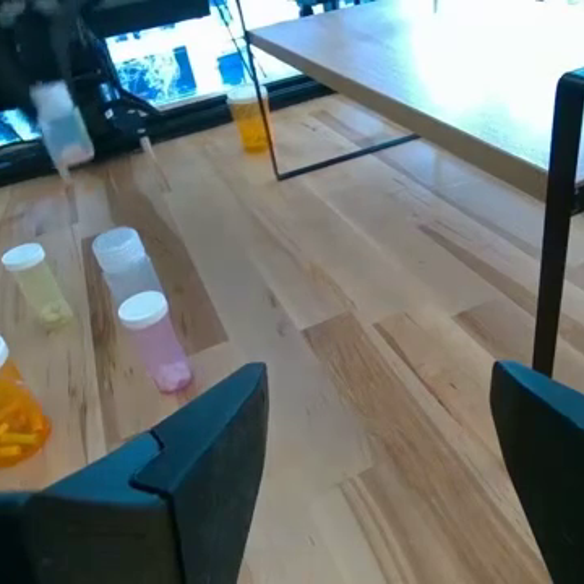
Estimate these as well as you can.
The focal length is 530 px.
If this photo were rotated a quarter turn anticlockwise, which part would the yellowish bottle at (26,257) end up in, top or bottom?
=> bottom
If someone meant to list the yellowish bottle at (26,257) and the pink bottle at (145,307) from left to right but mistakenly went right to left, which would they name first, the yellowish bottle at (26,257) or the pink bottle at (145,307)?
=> the pink bottle
